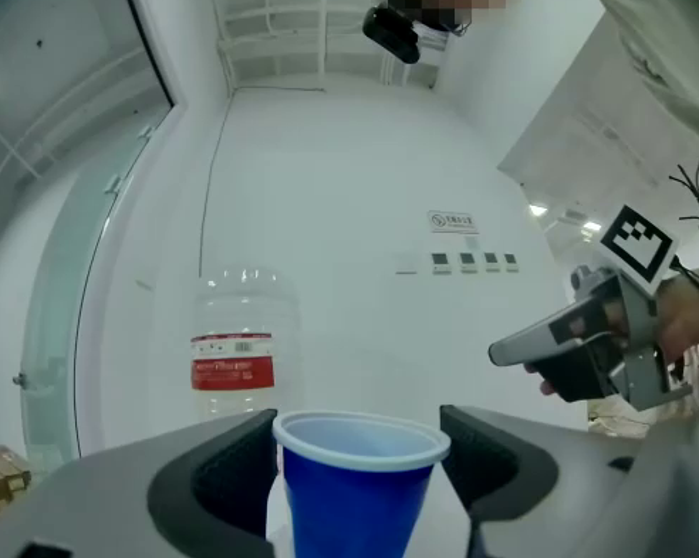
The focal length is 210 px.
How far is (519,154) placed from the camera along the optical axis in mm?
1078

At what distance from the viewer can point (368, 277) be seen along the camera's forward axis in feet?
2.600

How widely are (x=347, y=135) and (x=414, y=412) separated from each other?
1.381m

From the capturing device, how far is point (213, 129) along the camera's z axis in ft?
3.591

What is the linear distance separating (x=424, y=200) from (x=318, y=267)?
0.599m

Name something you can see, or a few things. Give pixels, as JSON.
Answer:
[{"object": "cup", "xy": [360, 506]}]

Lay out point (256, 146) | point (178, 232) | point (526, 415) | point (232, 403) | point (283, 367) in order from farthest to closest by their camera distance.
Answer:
1. point (256, 146)
2. point (178, 232)
3. point (526, 415)
4. point (283, 367)
5. point (232, 403)

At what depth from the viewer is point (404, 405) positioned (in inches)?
24.57

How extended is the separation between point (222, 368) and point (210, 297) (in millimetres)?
141

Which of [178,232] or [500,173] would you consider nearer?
[178,232]

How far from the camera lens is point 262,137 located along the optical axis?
1078 mm

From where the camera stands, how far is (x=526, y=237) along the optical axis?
0.979 metres

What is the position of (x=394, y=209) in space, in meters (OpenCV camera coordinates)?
(0.196, -0.311, 0.933)

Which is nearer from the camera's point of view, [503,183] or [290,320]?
[290,320]

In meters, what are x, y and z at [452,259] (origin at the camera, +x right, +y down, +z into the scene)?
(0.434, -0.091, 0.861)

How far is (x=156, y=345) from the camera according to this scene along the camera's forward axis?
606 millimetres

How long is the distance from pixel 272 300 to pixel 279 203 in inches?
24.25

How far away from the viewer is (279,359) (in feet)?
1.241
